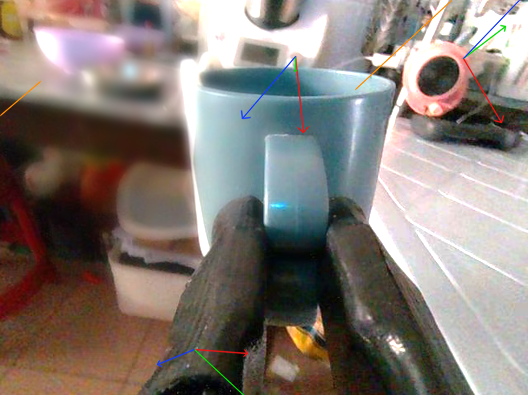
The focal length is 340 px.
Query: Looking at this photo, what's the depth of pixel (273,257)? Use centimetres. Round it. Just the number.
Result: 8
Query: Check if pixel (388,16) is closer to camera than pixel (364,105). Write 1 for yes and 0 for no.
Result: 0
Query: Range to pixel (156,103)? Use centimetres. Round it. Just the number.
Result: 49
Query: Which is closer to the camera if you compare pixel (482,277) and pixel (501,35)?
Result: pixel (482,277)
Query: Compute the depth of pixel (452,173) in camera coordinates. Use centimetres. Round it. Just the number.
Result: 39
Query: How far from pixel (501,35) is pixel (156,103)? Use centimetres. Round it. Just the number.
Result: 75
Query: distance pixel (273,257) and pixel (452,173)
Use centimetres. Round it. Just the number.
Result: 38
